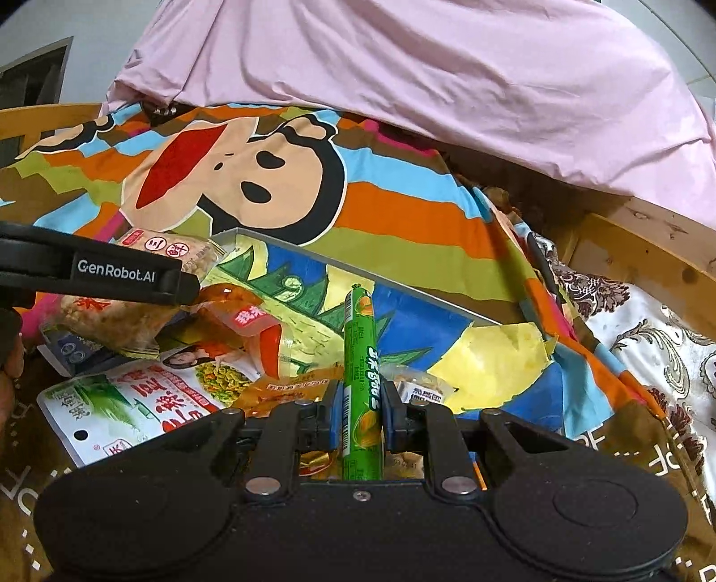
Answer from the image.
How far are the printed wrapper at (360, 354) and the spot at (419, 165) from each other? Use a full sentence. The distance separating the printed wrapper at (360, 354) and the spot at (419, 165) is roughly 17.8 in.
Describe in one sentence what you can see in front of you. A black gripper holds a slim green packet upright in front of several packaged foods and a painted panel, with a striped cartoon blanket and a pink cloth behind them.
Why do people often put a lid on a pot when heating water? To heat it faster
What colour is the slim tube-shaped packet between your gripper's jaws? Mostly bright green
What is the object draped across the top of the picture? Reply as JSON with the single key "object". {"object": "cloth"}
